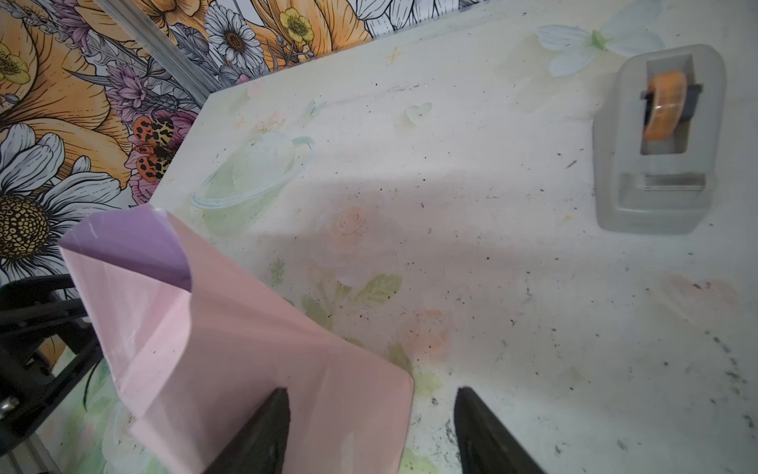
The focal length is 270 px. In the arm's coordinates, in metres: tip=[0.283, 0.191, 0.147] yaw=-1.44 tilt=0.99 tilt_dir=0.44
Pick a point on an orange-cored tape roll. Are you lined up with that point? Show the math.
Orange-cored tape roll: at (667, 86)
Where the gripper would land if lowered vertically: (444, 395)
Gap right in the image ~ 0.174 m
Gap up in the image ~ 0.169 m
Image right, in the arm's axes = (cos(yaw), sin(yaw)) = (cos(-1.44), sin(-1.44)) = (0.130, -0.991)
Image up, in the arm's axes = (-sin(yaw), cos(yaw)) = (0.991, 0.130)
Move = gap right * image right + gap up * image up = 0.174 * (0.130, -0.991) + 0.169 * (0.991, 0.130) = (0.190, -0.150) m
Goal = tip + move = (0.283, 0.191) + (0.190, -0.150) = (0.473, 0.041) m
Distance to move = sqrt(0.190**2 + (-0.150)**2) = 0.242 m
Lined up (within 0.02 m)? 0.242 >= 0.02, so no
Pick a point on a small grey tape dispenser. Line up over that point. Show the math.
Small grey tape dispenser: at (653, 176)
Where the gripper would land if lowered vertically: (444, 395)
Gap right in the image ~ 0.162 m
Gap up in the image ~ 0.125 m
Image right, in the arm's axes = (cos(yaw), sin(yaw)) = (cos(-1.44), sin(-1.44)) = (0.130, -0.991)
Image up, in the arm's axes = (-sin(yaw), cos(yaw)) = (0.991, 0.130)
Move = gap right * image right + gap up * image up = 0.162 * (0.130, -0.991) + 0.125 * (0.991, 0.130) = (0.145, -0.144) m
Goal = tip + move = (0.283, 0.191) + (0.145, -0.144) = (0.428, 0.047) m
Distance to move = sqrt(0.145**2 + (-0.144)**2) = 0.204 m
Already lined up (within 0.02 m)? 0.204 >= 0.02, so no
